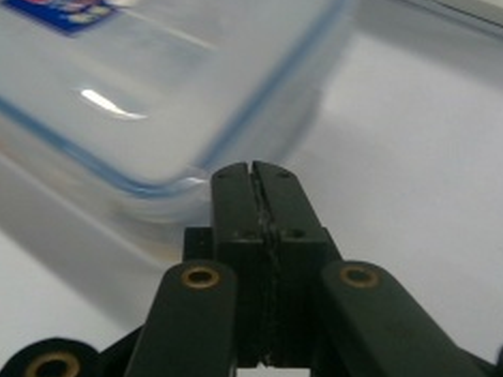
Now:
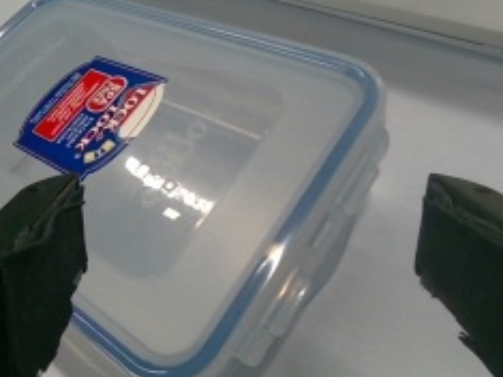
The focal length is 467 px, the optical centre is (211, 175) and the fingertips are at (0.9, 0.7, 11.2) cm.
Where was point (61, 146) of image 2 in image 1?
[45, 8]
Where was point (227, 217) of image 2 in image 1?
[214, 76]
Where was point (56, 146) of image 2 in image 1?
[41, 8]
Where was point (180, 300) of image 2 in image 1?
[167, 137]
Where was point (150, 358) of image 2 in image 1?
[138, 180]
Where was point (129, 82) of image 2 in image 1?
out of view
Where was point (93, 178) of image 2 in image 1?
[80, 36]
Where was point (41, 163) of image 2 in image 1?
[24, 21]
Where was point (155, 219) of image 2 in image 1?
[142, 74]
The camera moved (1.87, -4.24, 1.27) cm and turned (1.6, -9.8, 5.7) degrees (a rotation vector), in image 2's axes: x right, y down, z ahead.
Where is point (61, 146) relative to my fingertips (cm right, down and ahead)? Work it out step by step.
In image 1: (45, 8)
Lens distortion: small
With the camera's turn undone = (45, 8) rotated by (-1.6, 9.8, -5.7) degrees = (118, 42)
Disparity in y = 42 - 146 = -104 px
Pixels from centre = 42 - 175 = -133 px
Depth = (focal length × move down - pixels from centre × move ahead) / disparity = (467 × (-4.24) - (-133) × 1.27) / (-104) = (-1980.08 - (-168.91)) / (-104) = -1811.17 / (-104) = 17.4 cm
Right of the camera = (x - centre x) × depth / focal length = (61 - 211) × 17.4 / 467 = -5.6 cm
Down from the camera = (y - centre y) × depth / focal length = (146 - 175) × 17.4 / 467 = -1.1 cm
Offset = (right, down, depth) - fingertips = (-5.6, -1.1, 17.4) - (0.9, 0.7, 11.2) = (-6.5, -1.8, 6.2) cm
Is that point where the fingertips would close? no
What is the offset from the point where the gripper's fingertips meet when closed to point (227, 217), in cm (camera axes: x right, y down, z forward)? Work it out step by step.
In image 1: (214, 76)
Lens distortion: small
With the camera's turn undone = (214, 76) rotated by (-1.6, 9.8, -5.7) degrees = (285, 84)
Disparity in y = 84 - 217 = -133 px
Pixels from centre = 84 - 175 = -91 px
Depth = (focal length × move down - pixels from centre × move ahead) / disparity = (467 × (-4.24) - (-91) × 1.27) / (-133) = (-1980.08 - (-115.57)) / (-133) = -1864.51 / (-133) = 14.0 cm
Right of the camera = (x - centre x) × depth / focal length = (227 - 211) × 14.0 / 467 = 0.5 cm
Down from the camera = (y - centre y) × depth / focal length = (217 - 175) × 14.0 / 467 = 1.3 cm
Offset = (right, down, depth) - fingertips = (0.5, 1.3, 14.0) - (0.9, 0.7, 11.2) = (-0.4, 0.6, 2.8) cm
Is that point where the fingertips would close? no
